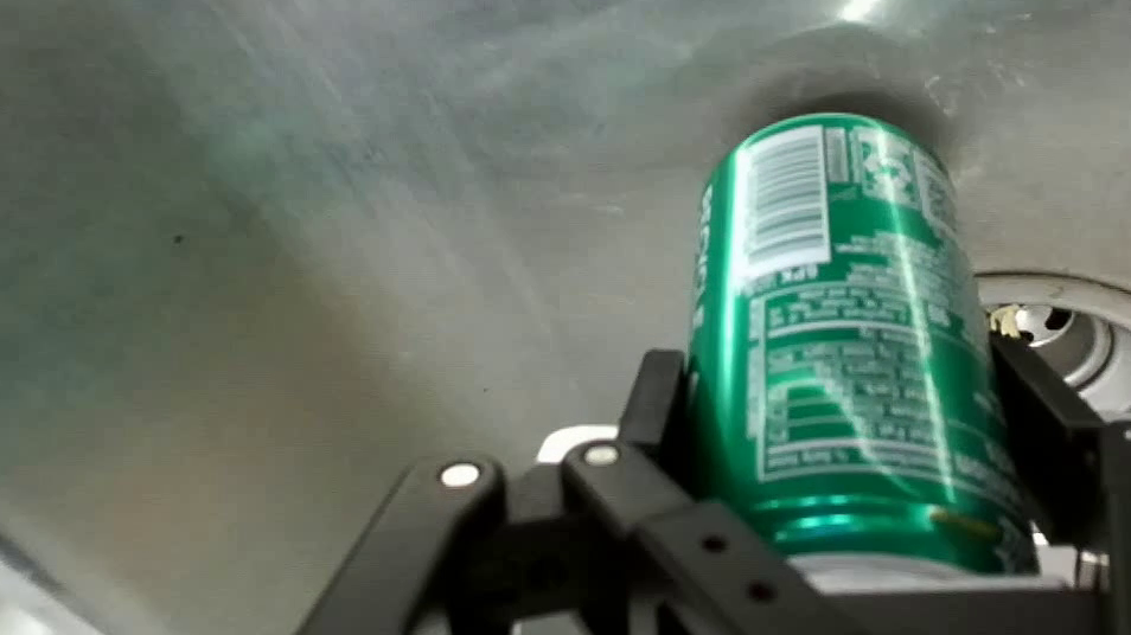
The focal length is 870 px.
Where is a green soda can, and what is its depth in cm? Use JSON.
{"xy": [842, 269], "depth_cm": 14.6}
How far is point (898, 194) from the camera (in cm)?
16.0
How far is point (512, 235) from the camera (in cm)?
23.6
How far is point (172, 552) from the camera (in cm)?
18.7
